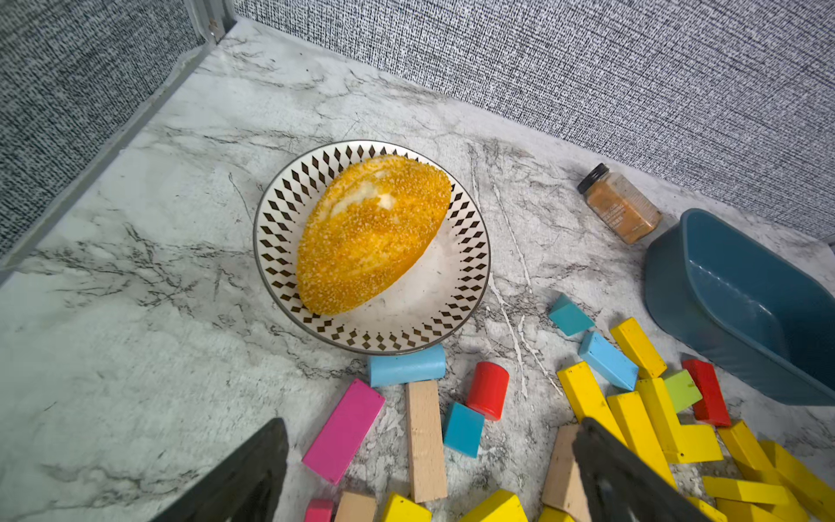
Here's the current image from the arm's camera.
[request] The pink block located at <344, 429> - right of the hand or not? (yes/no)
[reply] no
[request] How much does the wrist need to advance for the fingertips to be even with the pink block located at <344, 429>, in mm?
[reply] around 72mm
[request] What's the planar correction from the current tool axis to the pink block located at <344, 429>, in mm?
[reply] left by 58mm and down by 101mm
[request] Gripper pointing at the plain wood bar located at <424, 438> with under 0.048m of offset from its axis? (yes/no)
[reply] no
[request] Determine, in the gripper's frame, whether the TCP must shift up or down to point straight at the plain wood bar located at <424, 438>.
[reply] down
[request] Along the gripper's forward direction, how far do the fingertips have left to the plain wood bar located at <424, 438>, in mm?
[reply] around 77mm
